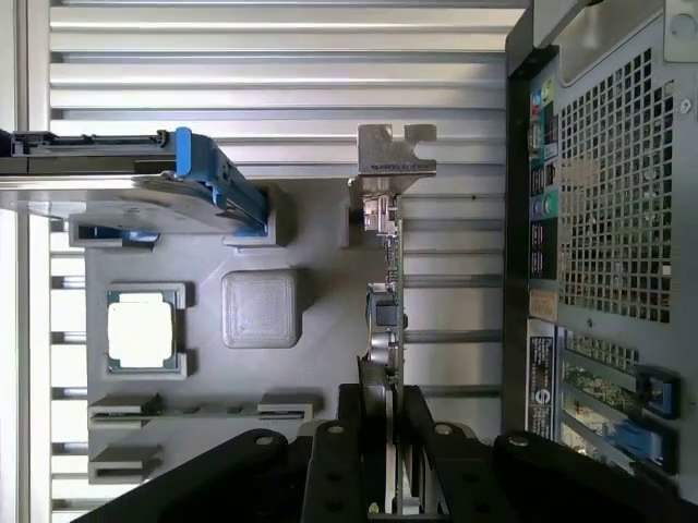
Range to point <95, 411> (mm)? 276 mm.
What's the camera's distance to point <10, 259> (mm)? 302 mm.
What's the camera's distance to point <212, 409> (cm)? 29.7 cm.
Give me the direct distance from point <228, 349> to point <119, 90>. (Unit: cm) 19.9 cm.
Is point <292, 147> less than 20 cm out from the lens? Nope.
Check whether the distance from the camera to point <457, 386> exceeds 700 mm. Nope.
